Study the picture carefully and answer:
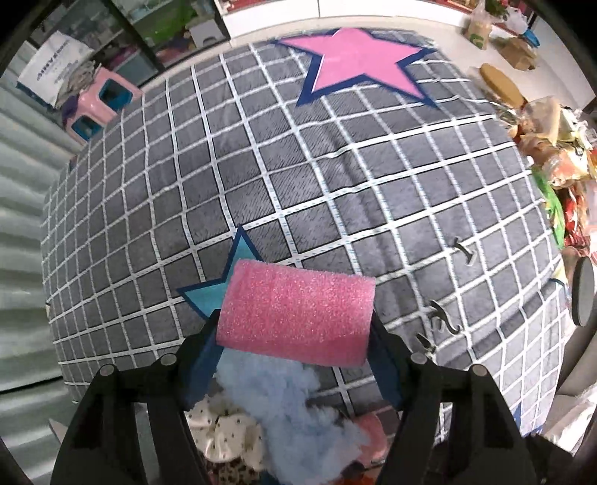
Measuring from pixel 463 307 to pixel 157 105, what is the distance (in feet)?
1.286

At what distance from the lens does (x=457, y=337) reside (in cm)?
14.4

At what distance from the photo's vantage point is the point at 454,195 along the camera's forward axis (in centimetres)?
15.5

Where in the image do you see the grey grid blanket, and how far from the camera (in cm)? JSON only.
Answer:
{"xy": [373, 187], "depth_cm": 16.6}

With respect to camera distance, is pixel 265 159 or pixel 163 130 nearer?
pixel 265 159

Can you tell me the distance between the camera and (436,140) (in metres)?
0.161

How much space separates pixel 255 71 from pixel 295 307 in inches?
9.85

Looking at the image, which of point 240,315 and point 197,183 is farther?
point 197,183

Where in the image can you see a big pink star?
[358,60]

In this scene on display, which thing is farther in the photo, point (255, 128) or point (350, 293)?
point (255, 128)

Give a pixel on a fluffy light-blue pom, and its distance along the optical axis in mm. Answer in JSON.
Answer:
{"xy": [295, 403], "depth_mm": 155}

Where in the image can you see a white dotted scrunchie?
(224,433)

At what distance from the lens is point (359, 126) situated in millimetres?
172

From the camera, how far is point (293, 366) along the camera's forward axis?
0.161m

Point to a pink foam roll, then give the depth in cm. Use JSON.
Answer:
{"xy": [297, 310], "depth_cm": 9.5}

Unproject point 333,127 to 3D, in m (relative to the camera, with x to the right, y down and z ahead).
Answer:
(0.035, -0.111, 0.175)

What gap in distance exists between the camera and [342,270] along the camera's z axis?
0.163 metres

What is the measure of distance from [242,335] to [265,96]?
8.44 inches

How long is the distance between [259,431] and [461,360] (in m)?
0.180

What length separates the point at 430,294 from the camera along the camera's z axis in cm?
15.2

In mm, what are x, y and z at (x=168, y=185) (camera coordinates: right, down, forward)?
(-122, -67, 193)

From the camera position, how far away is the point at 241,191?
180 millimetres
